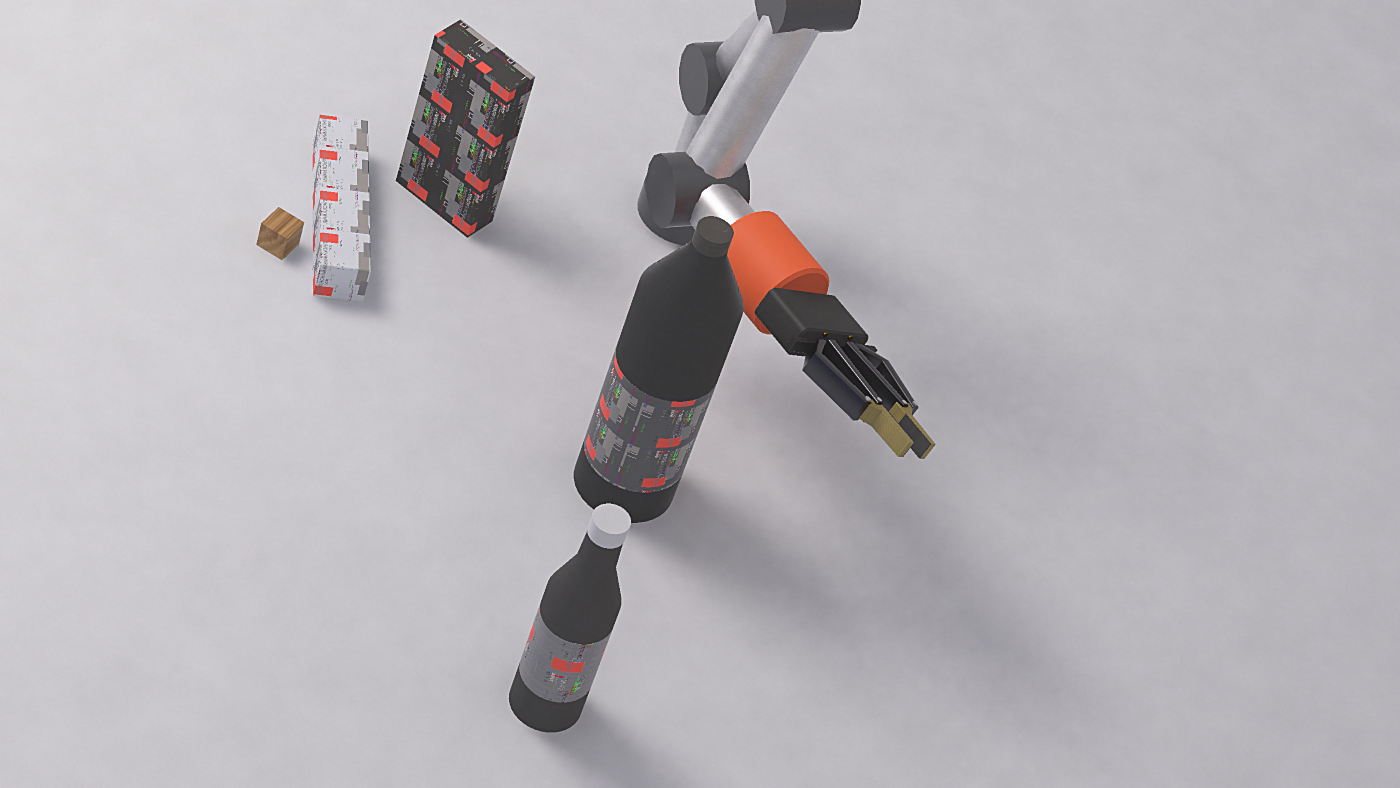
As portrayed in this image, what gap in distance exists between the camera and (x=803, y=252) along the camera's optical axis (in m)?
2.986

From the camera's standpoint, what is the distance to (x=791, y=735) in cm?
292.1

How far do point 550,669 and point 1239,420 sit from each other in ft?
2.664

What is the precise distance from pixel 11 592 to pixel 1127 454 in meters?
1.019

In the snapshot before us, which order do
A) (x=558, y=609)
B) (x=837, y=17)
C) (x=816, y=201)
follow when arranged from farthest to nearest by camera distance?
(x=816, y=201), (x=837, y=17), (x=558, y=609)

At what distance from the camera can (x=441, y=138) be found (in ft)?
10.393

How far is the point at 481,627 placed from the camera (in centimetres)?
291.6

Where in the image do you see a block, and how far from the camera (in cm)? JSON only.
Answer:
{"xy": [280, 233], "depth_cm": 311.8}

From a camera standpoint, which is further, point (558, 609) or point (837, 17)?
point (837, 17)

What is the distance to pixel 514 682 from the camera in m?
2.858

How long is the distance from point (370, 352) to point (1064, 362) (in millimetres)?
651

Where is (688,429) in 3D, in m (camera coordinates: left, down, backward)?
(0.009, 0.029, -2.961)

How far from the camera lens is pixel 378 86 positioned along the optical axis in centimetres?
331.4

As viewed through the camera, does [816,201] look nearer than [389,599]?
No

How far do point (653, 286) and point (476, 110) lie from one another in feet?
1.098

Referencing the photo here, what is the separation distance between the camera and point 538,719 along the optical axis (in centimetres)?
285.0

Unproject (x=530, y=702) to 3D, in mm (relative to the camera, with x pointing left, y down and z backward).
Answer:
(134, 244, -2841)

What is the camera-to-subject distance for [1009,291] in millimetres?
3343

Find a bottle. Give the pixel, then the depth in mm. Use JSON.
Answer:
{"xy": [572, 628], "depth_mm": 2766}
